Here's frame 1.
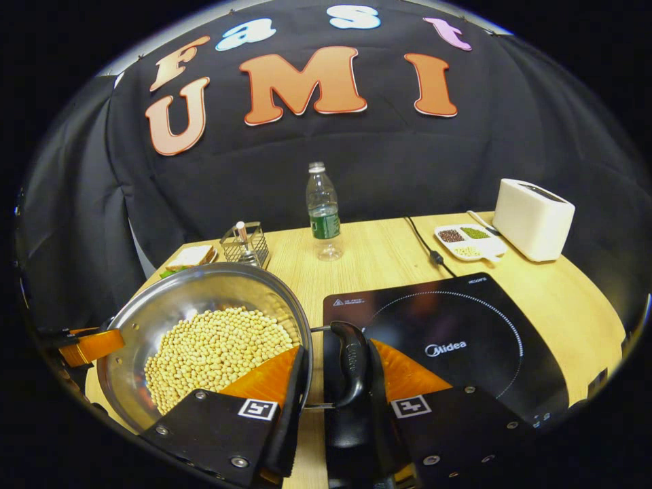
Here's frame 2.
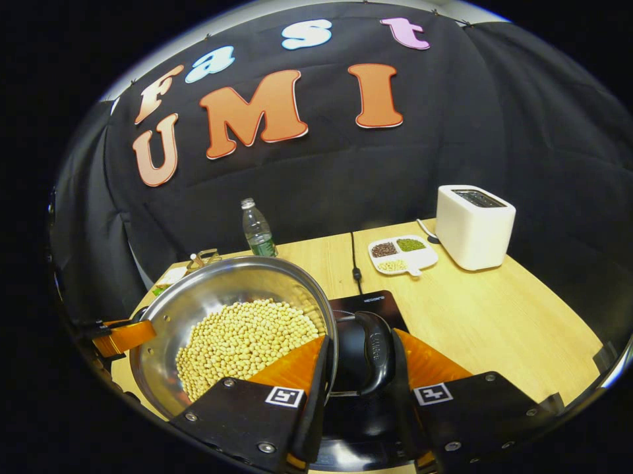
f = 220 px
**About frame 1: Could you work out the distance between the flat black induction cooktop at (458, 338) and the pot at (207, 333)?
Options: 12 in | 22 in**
12 in

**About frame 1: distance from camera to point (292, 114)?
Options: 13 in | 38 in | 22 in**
22 in

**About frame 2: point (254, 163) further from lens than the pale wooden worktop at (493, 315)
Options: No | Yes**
Yes

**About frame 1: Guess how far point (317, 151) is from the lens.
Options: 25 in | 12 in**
25 in

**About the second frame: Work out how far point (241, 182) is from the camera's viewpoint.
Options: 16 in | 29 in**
29 in

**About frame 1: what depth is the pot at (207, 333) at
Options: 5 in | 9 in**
9 in

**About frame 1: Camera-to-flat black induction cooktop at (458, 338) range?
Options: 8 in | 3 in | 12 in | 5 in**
8 in

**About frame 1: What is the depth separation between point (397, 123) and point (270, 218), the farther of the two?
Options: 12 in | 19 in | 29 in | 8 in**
8 in

